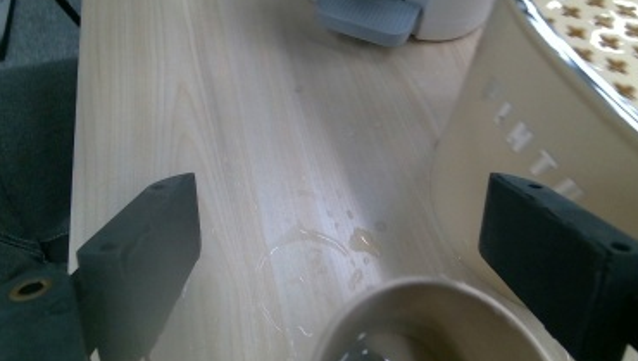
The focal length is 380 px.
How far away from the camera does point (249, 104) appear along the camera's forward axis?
9.85 inches

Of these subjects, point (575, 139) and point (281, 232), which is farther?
point (281, 232)

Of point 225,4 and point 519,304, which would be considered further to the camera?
point 225,4

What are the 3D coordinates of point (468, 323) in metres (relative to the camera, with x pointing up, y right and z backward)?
(-0.049, 0.051, -0.131)

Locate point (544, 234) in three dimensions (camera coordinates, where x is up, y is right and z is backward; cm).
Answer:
(-1.0, 4.2, -7.2)

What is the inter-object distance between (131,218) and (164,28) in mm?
262

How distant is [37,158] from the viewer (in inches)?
12.42

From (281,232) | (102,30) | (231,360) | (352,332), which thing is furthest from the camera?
(102,30)

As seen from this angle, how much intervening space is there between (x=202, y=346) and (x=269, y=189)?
9.0 centimetres

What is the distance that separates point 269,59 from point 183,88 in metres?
0.064

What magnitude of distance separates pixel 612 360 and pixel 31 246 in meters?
0.383

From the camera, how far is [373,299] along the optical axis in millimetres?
121

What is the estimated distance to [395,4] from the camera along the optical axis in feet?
0.830

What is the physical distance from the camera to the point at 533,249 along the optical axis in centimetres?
7.5

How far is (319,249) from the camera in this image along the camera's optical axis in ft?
0.682

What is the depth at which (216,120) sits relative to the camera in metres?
0.244

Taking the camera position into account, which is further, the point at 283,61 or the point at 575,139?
the point at 283,61

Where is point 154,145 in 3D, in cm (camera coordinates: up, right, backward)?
(2.2, -10.5, -23.5)

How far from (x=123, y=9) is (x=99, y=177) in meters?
0.150

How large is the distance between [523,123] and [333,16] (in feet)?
0.532

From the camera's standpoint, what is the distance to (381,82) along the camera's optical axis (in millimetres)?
260

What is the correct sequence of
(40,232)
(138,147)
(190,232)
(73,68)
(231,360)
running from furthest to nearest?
(73,68)
(40,232)
(138,147)
(231,360)
(190,232)

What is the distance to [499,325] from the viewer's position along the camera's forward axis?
0.119 meters
